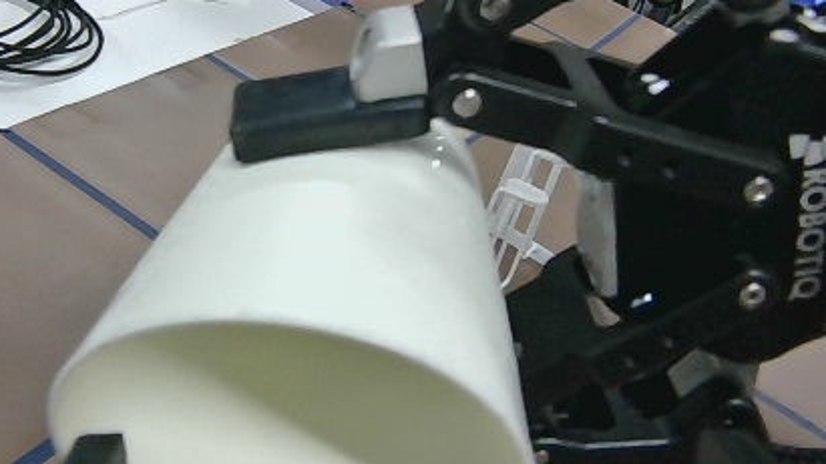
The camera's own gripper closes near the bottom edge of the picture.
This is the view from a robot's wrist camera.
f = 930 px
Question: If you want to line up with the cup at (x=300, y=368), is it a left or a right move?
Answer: left

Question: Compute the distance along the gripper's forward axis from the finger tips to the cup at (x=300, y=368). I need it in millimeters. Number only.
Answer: 61

